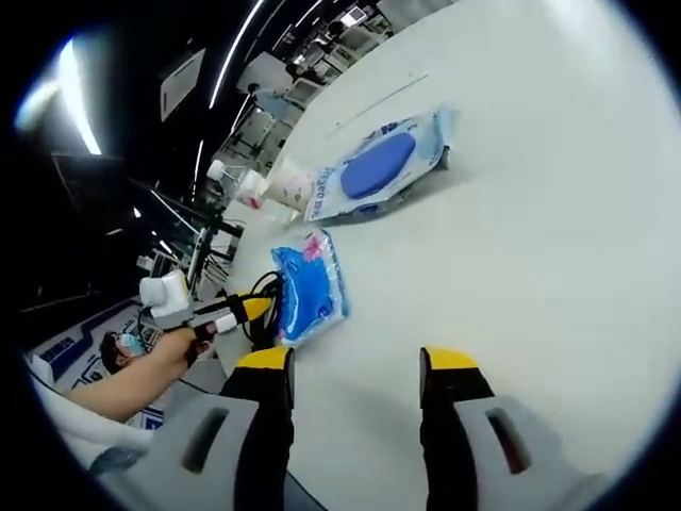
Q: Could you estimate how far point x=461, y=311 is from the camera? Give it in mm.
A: About 121 mm.
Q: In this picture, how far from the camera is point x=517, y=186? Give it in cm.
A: Roughly 11.6 cm from the viewpoint.
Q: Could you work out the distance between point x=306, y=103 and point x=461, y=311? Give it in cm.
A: I get 320.9 cm.
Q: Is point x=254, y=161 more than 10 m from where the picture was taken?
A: Nope
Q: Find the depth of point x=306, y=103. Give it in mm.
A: It's roughly 2540 mm from the lens.
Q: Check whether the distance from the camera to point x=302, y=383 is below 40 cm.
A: Yep
